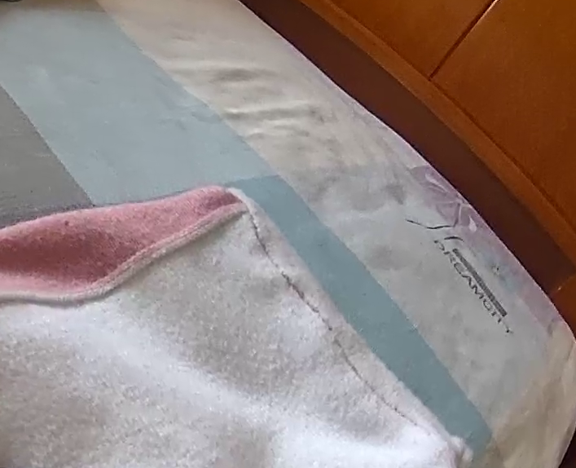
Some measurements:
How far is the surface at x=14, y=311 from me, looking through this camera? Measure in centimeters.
17.9 cm.
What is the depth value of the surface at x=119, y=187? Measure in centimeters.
33.0 cm.
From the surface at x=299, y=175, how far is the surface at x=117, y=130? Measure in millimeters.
149 mm.
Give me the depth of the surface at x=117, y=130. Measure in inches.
14.8 in.
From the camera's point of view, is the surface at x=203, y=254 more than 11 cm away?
Yep.
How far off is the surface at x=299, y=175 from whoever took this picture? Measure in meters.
0.467 m.
